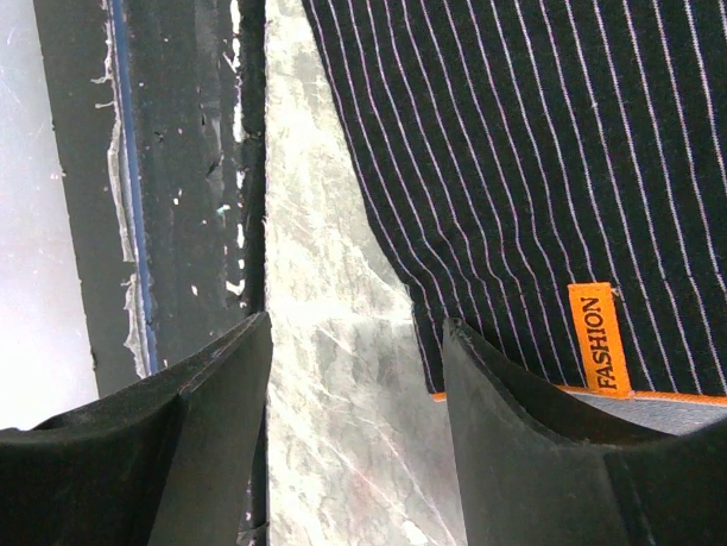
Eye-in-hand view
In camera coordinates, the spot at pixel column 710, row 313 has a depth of 0.107 m.
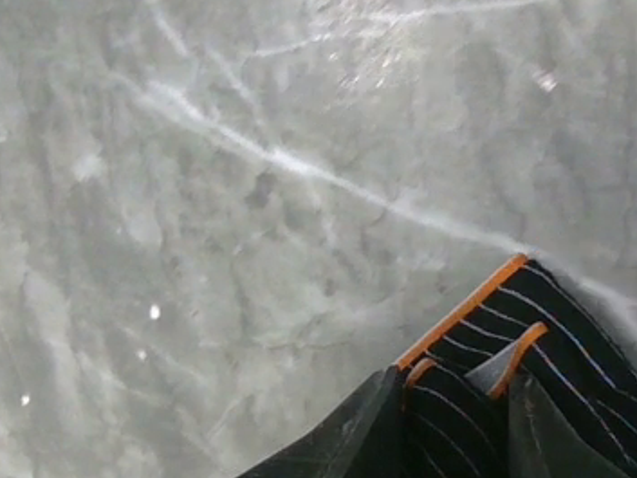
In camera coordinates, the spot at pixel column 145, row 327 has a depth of 0.186 m.
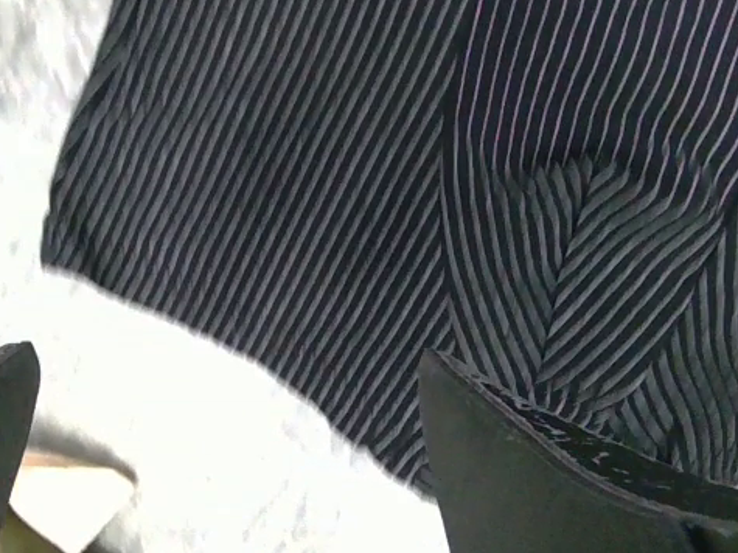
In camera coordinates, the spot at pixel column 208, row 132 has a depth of 0.237 m.
